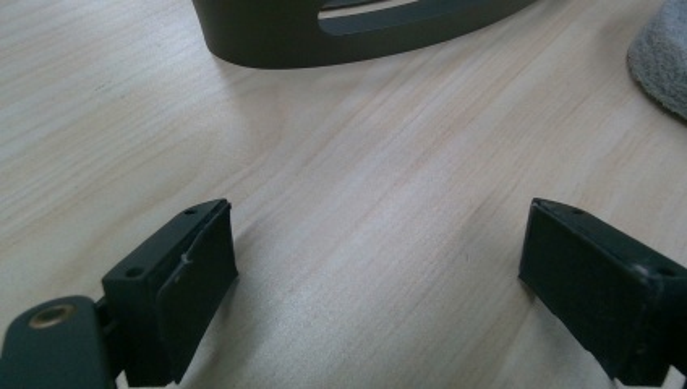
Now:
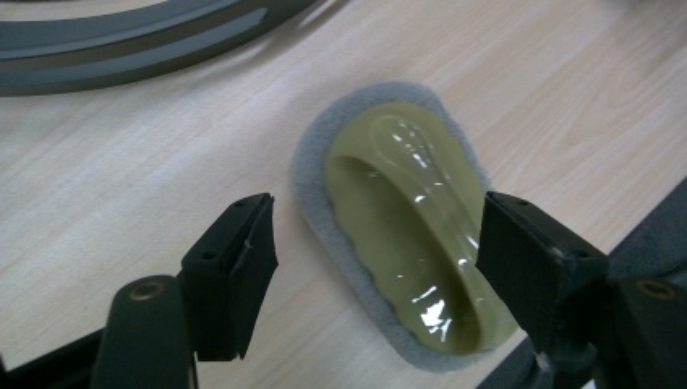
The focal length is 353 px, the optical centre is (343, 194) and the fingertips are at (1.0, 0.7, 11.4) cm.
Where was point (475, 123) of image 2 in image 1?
out of view
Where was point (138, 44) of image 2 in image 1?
out of view
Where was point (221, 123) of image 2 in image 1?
[539, 59]
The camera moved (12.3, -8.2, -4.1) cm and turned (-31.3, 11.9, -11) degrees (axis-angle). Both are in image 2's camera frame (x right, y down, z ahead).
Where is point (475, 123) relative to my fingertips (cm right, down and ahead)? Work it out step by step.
Same point in image 1: out of view, so can't triangulate
Estimated depth: about 18.4 cm
Right of the camera = (x - centre x) * depth / focal length = (475 - 343) * 18.4 / 353 = 6.9 cm
Down from the camera = (y - centre y) * depth / focal length = (123 - 194) * 18.4 / 353 = -3.7 cm
Offset = (right, down, depth) - fingertips = (6.9, -3.7, 18.4) - (1.0, 0.7, 11.4) = (5.9, -4.4, 7.0) cm
Would closing now pinch that exact spot? no
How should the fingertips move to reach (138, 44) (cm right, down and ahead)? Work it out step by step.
Same point in image 1: out of view, so can't triangulate
Estimated depth: about 11.8 cm
Right of the camera = (x - centre x) * depth / focal length = (138 - 343) * 11.8 / 353 = -6.9 cm
Down from the camera = (y - centre y) * depth / focal length = (44 - 194) * 11.8 / 353 = -5.0 cm
Offset = (right, down, depth) - fingertips = (-6.9, -5.0, 11.8) - (1.0, 0.7, 11.4) = (-7.9, -5.7, 0.4) cm
Would closing now pinch that exact spot? no
